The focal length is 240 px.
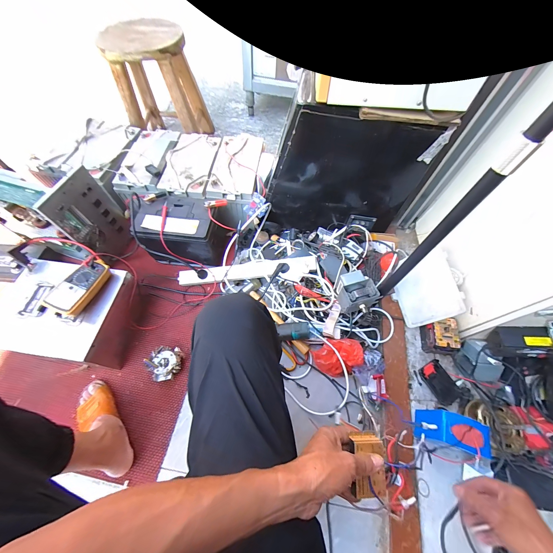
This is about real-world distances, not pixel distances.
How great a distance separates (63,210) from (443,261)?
1110 millimetres

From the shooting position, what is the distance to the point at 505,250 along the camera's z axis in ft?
2.087

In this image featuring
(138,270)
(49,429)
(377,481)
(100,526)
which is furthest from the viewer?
(138,270)

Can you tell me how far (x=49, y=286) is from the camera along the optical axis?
2.277ft

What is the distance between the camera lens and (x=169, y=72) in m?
0.878

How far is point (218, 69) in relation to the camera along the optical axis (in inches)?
63.01

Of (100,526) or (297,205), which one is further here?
(297,205)

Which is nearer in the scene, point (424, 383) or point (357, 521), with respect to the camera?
point (357, 521)

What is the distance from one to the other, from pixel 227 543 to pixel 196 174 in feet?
2.955

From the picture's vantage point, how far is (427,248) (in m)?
0.538

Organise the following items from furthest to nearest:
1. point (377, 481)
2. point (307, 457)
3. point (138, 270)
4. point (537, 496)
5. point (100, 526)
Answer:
1. point (138, 270)
2. point (537, 496)
3. point (377, 481)
4. point (307, 457)
5. point (100, 526)

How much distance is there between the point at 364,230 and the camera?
2.778 ft

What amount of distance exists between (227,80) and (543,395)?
6.669ft

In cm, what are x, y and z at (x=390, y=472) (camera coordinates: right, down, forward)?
(16.8, 28.7, 36.0)

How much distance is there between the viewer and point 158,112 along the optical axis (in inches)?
46.86

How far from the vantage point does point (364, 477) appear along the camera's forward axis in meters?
0.351

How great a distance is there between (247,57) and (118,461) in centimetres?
160.5

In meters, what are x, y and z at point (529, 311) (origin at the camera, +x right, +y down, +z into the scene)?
(0.587, 0.081, 0.567)

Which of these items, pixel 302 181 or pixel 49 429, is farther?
pixel 302 181

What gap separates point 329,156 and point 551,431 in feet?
3.322

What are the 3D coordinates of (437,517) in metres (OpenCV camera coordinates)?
(0.393, 0.589, 0.599)

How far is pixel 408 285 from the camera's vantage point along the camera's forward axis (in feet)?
2.719

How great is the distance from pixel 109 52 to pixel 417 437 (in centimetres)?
150.0
